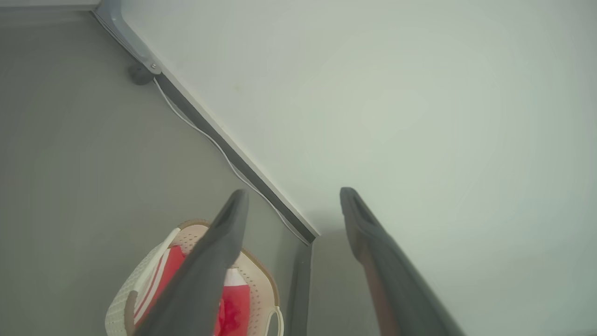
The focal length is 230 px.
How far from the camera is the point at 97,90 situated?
547mm

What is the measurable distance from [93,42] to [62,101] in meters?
0.25

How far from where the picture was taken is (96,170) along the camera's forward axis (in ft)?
1.55

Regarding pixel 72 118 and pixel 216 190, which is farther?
pixel 216 190

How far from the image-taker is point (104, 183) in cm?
47.5

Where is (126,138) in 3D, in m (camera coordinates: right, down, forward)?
(-0.438, -0.094, 0.559)

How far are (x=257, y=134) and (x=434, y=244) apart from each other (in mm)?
881

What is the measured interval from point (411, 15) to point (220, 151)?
70.4cm

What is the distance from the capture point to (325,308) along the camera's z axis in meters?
0.63

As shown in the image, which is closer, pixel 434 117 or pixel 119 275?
pixel 119 275

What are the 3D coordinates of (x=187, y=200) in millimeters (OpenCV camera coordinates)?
(-316, 67, 630)

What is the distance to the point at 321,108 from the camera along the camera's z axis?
710mm

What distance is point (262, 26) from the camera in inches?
23.60

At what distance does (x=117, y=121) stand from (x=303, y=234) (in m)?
0.79

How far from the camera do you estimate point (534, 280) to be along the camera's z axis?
3.322 feet

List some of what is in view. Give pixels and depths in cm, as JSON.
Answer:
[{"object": "basket", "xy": [126, 304], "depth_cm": 28.9}]

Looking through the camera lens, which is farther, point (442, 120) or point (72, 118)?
point (442, 120)

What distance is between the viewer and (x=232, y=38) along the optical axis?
62.6 cm
